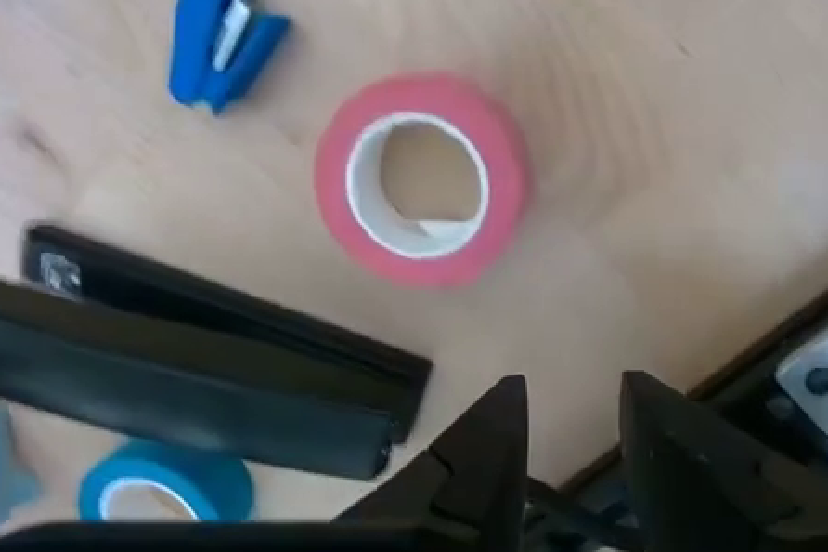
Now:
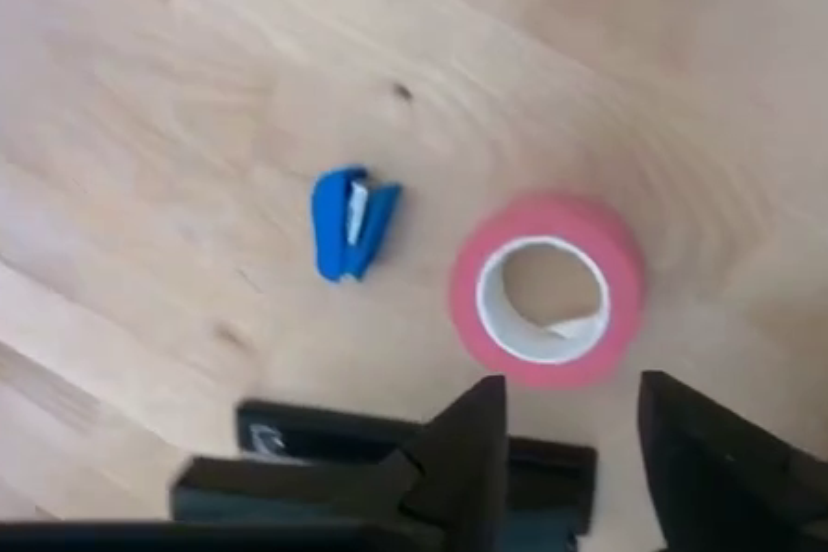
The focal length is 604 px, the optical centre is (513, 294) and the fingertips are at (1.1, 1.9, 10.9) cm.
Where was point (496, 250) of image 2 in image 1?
[383, 120]
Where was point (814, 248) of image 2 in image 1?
[692, 208]
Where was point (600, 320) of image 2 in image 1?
[472, 226]
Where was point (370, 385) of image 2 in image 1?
[202, 239]
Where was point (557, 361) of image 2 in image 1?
[415, 257]
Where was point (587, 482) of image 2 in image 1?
[416, 393]
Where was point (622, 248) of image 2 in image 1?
[515, 158]
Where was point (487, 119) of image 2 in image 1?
out of view
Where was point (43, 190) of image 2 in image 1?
out of view
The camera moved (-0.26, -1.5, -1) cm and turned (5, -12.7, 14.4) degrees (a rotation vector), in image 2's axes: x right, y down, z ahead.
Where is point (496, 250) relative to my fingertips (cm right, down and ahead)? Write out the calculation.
In image 1: (383, 120)
Lens distortion: small
Without the rotation = (383, 120) rotated by (-5, 12.7, -14.4) degrees = (488, 199)
Shift in y = 199 - 250 = -51 px
Pixels from centre = 199 - 294 = -95 px
Depth = (focal length * move down - pixels from centre * move ahead) / shift = (604 * (-1.5) - (-95) * (-1)) / (-51) = (-906 - 95) / (-51) = -1001 / (-51) = 19.6 cm
Right of the camera = (x - centre x) * depth / focal length = (496 - 513) * 19.6 / 604 = -0.6 cm
Down from the camera = (y - centre y) * depth / focal length = (250 - 294) * 19.6 / 604 = -1.4 cm
Offset = (right, down, depth) - fingertips = (-0.6, -1.4, 19.6) - (1.1, 1.9, 10.9) = (-1.7, -3.3, 8.7) cm
Between the fingers? no
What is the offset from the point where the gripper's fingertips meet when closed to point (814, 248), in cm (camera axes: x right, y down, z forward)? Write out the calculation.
In image 1: (692, 208)
Lens distortion: small
Without the rotation = (692, 208) rotated by (-5, 12.7, -14.4) degrees = (822, 193)
Shift in y = 193 - 248 = -55 px
Pixels from centre = 193 - 294 = -101 px
Depth = (focal length * move down - pixels from centre * move ahead) / shift = (604 * (-1.5) - (-101) * (-1)) / (-55) = (-906 - 101) / (-55) = -1007 / (-55) = 18.3 cm
Right of the camera = (x - centre x) * depth / focal length = (814 - 513) * 18.3 / 604 = 9.1 cm
Down from the camera = (y - centre y) * depth / focal length = (248 - 294) * 18.3 / 604 = -1.4 cm
Offset = (right, down, depth) - fingertips = (9.1, -1.4, 18.3) - (1.1, 1.9, 10.9) = (8.0, -3.3, 7.4) cm
Between the fingers? no
